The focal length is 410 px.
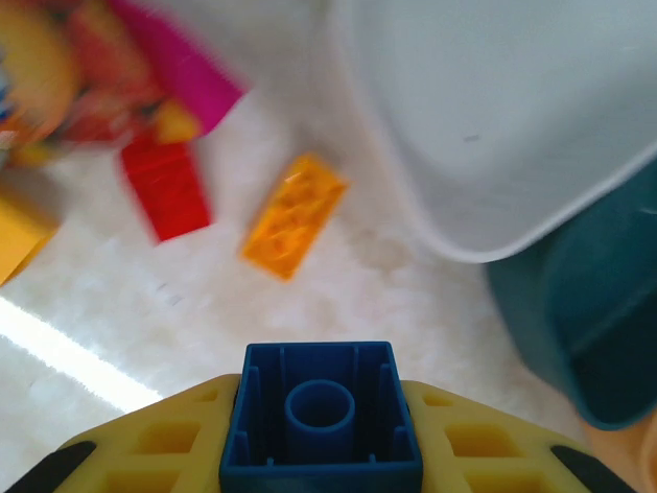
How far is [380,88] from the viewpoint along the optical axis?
0.24 meters

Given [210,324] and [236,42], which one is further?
[210,324]

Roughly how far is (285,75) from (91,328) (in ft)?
0.56

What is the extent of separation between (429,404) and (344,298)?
0.600 feet

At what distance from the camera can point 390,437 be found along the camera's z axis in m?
0.07

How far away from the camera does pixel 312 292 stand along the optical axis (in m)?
0.25

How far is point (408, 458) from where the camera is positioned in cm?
6.0

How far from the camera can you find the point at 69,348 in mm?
211

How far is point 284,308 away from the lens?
24.8 centimetres

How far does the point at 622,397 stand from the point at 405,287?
177 millimetres

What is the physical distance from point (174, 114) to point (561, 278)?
0.969 ft

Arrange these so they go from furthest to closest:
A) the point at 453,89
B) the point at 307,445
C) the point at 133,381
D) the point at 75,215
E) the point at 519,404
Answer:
1. the point at 519,404
2. the point at 453,89
3. the point at 133,381
4. the point at 75,215
5. the point at 307,445

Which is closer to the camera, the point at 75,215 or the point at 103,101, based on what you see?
the point at 103,101

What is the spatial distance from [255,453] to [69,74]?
0.491ft

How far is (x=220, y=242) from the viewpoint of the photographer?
0.747ft

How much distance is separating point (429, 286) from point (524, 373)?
12.5 cm

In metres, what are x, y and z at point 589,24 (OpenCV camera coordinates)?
(0.175, -0.149, 0.279)

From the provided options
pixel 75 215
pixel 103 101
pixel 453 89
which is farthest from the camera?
pixel 453 89

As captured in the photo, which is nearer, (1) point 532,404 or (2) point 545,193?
(2) point 545,193

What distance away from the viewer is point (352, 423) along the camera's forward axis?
7.3 cm

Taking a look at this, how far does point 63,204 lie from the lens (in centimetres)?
19.8

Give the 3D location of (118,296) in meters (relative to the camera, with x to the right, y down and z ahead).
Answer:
(-0.112, 0.026, 0.214)

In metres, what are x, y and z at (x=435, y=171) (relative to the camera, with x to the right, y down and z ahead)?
(0.067, -0.047, 0.262)
